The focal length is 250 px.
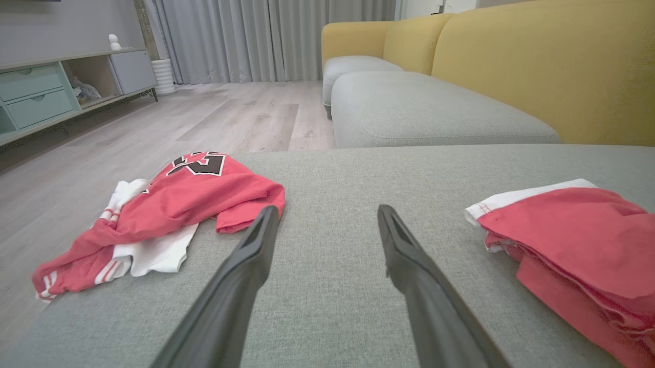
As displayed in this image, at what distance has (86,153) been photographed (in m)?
1.429

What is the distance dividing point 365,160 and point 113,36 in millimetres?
2978

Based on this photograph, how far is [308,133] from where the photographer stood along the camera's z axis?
5.345 ft

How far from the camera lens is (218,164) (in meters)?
0.325

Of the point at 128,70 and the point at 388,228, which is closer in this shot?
the point at 388,228

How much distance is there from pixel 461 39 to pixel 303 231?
1403 millimetres

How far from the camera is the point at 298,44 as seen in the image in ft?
10.754

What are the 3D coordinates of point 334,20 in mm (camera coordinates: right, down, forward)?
(96, -2244, 3161)

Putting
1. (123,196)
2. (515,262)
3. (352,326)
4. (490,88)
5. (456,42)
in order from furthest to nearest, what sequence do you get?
(456,42)
(490,88)
(123,196)
(515,262)
(352,326)

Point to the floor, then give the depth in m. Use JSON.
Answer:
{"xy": [154, 117], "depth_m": 2.017}

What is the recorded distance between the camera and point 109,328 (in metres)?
0.184

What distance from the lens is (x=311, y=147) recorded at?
141.5 cm

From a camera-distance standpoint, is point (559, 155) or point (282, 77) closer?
point (559, 155)

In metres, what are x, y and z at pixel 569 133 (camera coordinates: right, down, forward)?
(0.668, -0.170, 0.659)

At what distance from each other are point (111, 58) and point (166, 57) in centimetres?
154.1

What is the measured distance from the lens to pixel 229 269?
0.071 metres

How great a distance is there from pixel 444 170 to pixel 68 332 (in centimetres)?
43.3

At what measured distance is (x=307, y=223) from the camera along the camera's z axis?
26.8 centimetres
